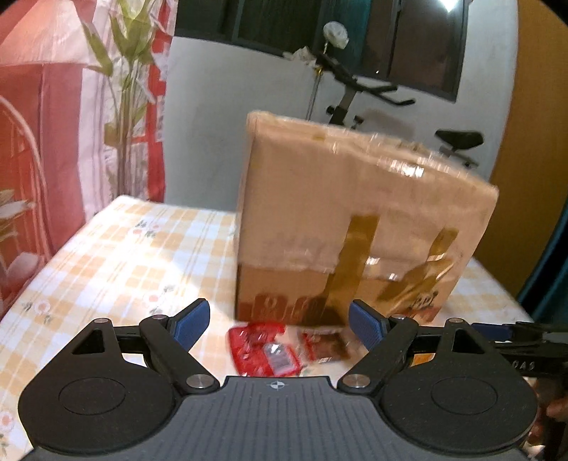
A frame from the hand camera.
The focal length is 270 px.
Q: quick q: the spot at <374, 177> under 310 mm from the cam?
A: yes
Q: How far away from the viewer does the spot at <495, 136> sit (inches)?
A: 37.5 in, roughly.
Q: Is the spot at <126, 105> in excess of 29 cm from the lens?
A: yes
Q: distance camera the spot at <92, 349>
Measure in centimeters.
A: Close to 6.9 cm.
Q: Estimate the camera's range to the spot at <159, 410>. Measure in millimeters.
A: The spot at <159, 410> sits about 45 mm away.
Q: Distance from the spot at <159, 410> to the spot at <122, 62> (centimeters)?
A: They're about 63.8 cm apart.
